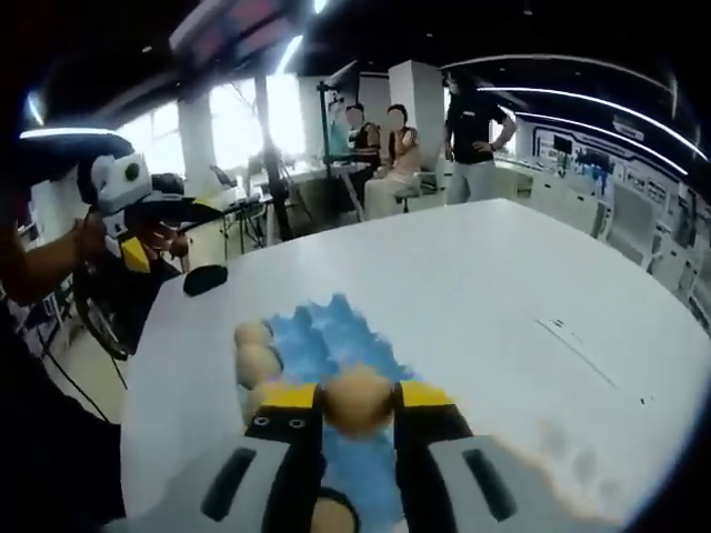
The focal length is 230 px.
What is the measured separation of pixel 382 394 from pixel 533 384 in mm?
199

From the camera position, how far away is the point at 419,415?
74mm

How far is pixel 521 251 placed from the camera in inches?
16.51

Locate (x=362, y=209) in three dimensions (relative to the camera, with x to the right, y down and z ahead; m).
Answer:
(0.037, -0.627, 2.227)

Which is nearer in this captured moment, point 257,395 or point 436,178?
point 257,395

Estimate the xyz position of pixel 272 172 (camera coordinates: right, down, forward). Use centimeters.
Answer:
(-25.7, -30.1, 61.8)

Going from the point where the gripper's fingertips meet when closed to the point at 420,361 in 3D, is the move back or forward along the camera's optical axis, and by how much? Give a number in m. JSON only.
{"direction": "forward", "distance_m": 0.104}

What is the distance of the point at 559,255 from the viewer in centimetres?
39.5

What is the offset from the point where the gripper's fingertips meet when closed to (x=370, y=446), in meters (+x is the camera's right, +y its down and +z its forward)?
(-0.003, 0.072, 0.009)

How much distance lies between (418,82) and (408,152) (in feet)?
8.137

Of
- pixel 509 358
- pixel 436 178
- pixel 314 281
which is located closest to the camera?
pixel 509 358

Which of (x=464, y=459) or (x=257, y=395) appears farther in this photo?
(x=257, y=395)

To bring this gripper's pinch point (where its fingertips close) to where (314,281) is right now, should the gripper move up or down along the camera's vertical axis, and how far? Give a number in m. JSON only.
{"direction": "up", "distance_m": 0.042}

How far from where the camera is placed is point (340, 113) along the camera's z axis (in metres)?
1.409

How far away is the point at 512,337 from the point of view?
23.8 centimetres

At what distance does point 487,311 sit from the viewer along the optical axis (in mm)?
283

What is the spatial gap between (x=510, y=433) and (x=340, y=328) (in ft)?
0.699

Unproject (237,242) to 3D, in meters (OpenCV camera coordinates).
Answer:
(-1.492, -0.379, 2.578)

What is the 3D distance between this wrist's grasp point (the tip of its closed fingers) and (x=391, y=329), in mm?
152

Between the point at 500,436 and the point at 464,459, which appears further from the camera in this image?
the point at 500,436

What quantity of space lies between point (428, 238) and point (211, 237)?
3.366m

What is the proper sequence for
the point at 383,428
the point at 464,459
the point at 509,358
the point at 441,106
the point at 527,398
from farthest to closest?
the point at 441,106, the point at 509,358, the point at 527,398, the point at 383,428, the point at 464,459

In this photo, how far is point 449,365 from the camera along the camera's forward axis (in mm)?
221

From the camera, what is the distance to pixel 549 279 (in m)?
0.327

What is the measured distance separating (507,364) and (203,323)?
41.3 centimetres

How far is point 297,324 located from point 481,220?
1.868 feet

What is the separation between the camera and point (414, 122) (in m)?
3.328
